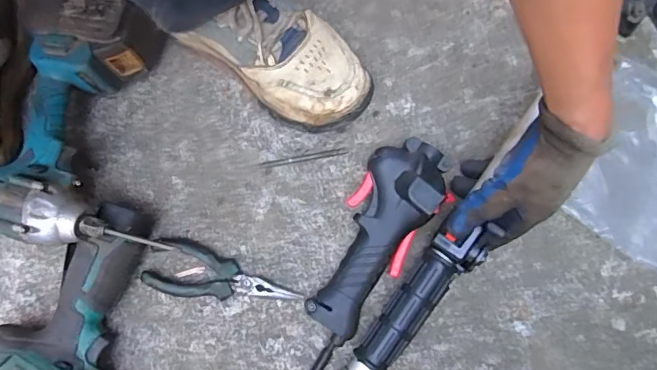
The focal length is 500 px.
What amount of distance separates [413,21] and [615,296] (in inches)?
14.69

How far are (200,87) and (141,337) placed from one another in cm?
27.0

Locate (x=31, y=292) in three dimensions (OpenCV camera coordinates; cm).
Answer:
(-30.0, 10.9, 50.2)

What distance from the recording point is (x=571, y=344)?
1.669 feet

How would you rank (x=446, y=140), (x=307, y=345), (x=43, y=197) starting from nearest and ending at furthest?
(x=43, y=197)
(x=307, y=345)
(x=446, y=140)

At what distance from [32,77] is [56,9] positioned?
0.319 ft

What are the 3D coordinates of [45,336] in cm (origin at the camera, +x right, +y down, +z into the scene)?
(-25.5, 13.6, 44.8)

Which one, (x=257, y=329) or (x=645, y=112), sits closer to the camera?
(x=257, y=329)

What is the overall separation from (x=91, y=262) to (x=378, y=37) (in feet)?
1.257

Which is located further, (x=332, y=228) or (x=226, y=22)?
(x=332, y=228)

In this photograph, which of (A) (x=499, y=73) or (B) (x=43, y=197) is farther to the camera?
(A) (x=499, y=73)

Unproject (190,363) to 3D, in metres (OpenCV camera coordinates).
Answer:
(-0.137, 0.176, 0.491)

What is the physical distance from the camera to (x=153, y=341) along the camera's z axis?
49.4 cm

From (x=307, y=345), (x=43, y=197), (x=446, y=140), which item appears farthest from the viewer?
(x=446, y=140)

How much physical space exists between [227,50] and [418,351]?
0.352 meters

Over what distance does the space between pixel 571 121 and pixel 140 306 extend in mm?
428

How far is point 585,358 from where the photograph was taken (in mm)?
506

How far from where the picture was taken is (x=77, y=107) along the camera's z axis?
1.793ft

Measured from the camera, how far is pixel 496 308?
0.508m

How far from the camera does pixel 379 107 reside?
1.811 feet

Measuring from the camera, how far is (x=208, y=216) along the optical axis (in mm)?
521

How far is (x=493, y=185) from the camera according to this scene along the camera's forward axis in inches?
16.06

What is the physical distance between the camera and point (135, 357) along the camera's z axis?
1.609ft
